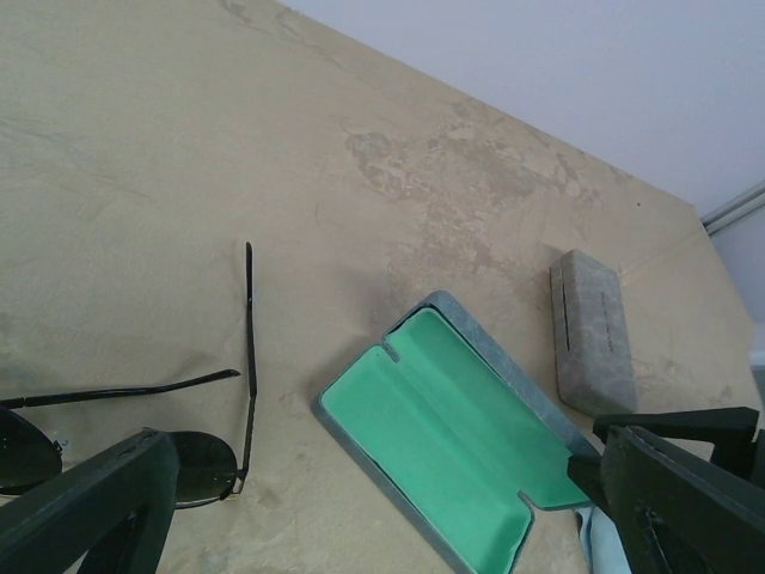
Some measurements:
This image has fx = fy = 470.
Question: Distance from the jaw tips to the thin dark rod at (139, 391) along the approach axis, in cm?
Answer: Roughly 12.7 cm ahead of the tips.

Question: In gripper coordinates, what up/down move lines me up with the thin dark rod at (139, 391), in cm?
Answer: Shift 8.5 cm down.

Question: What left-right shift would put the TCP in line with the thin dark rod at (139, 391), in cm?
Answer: 13.3 cm to the left or so.

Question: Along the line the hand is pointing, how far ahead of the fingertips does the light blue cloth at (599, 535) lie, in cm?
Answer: 15.6 cm.

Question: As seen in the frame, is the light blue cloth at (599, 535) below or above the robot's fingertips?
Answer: In the frame, the light blue cloth at (599, 535) is below the robot's fingertips.

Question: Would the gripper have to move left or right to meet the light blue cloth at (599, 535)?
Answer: Should be right.

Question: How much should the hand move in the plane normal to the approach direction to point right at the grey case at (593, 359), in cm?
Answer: You'd move 17.4 cm to the right and 15.3 cm down.

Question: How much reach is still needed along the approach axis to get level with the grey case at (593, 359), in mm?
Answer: About 261 mm along the axis.

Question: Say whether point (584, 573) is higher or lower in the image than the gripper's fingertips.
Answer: Point (584, 573) is lower in the image.

